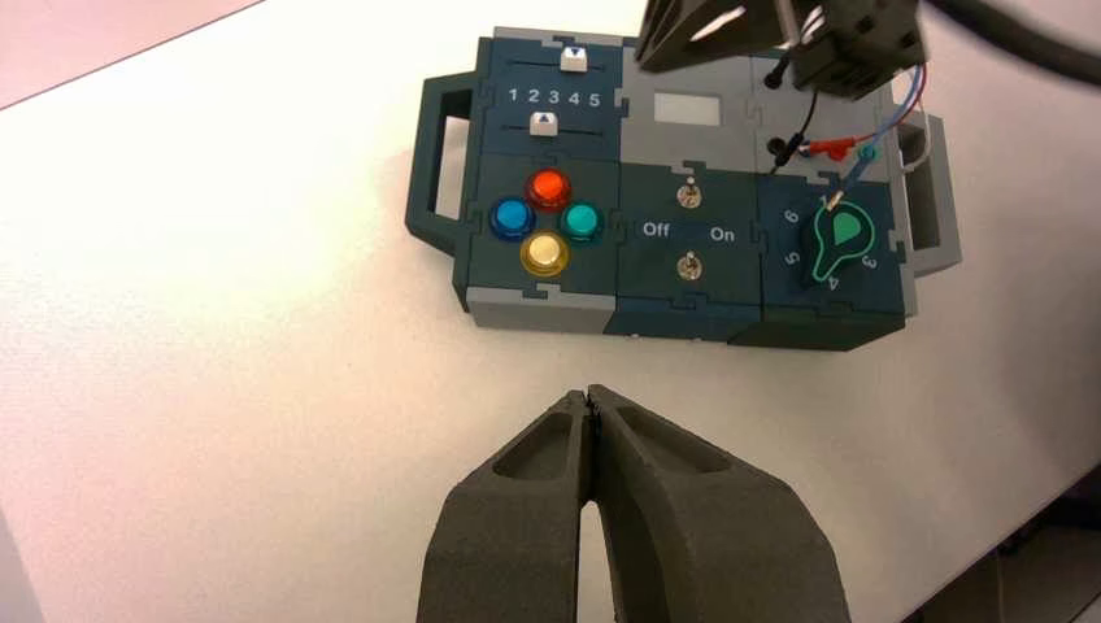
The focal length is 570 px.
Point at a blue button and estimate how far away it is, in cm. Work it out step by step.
Position in the image: (514, 217)
Edge pixels: (491, 219), (534, 219)
Apparent size = 534 - 491 = 43 px
Physical size ≈ 2.9 cm
Depth = focal length × physical size / apparent size = 570 × 2.9 / 43 = 38.4 cm
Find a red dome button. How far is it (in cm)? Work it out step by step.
Position in the image: (548, 194)
Edge pixels: (526, 190), (570, 190)
Apparent size = 570 - 526 = 44 px
Physical size ≈ 3.0 cm
Depth = focal length × physical size / apparent size = 570 × 3.0 / 44 = 38.9 cm
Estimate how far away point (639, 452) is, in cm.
9.6
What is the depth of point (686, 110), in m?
0.412
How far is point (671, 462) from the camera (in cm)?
9.3
